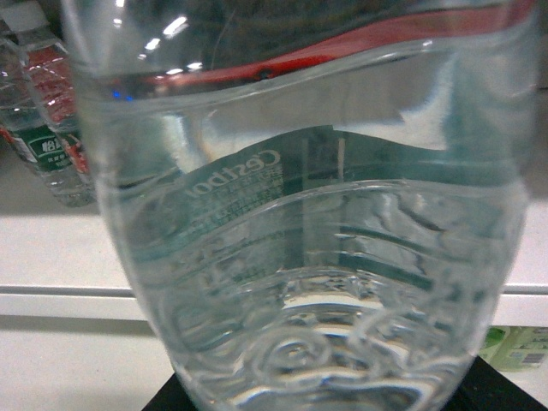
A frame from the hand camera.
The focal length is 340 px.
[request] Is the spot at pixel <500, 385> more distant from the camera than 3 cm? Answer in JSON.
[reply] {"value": true}
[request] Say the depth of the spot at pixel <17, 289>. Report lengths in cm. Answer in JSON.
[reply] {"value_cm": 35.8}
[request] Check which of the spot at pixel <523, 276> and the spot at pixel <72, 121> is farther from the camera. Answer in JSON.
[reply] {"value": "spot at pixel <72, 121>"}
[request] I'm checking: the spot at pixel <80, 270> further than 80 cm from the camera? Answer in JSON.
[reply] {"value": false}
